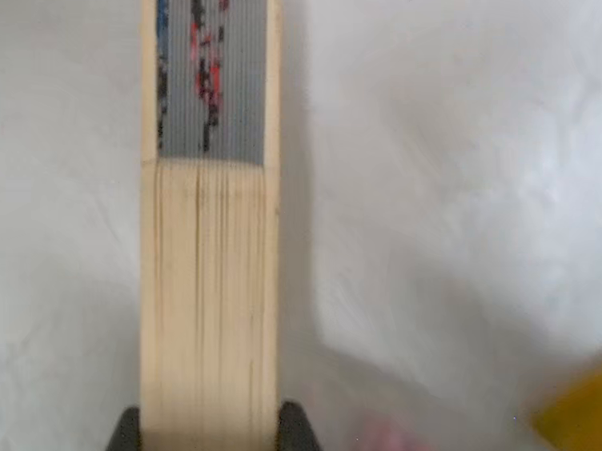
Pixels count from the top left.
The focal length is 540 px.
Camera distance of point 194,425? 83 mm
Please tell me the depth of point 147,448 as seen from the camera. 82 mm
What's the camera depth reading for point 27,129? 116 mm
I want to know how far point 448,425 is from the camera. 123 mm
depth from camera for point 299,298 123 mm
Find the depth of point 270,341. 85 mm
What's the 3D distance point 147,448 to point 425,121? 84 mm
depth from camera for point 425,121 125 mm
